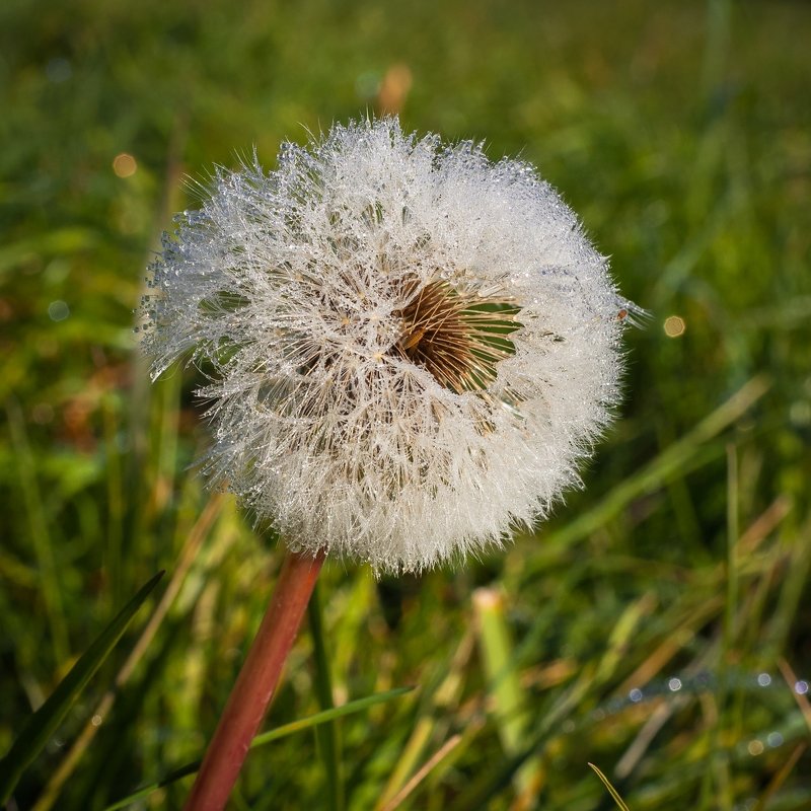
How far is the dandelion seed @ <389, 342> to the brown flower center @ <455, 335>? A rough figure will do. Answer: It comes to 9 mm.
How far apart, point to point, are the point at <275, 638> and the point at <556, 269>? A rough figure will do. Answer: It's about 43 mm.
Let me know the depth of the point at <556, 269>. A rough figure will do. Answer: Close to 137 mm.
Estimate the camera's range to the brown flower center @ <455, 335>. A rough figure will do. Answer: Looks like 140 mm.
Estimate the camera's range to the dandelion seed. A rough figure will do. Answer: 134 mm or so.
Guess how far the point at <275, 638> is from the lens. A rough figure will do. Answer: Close to 127 mm.
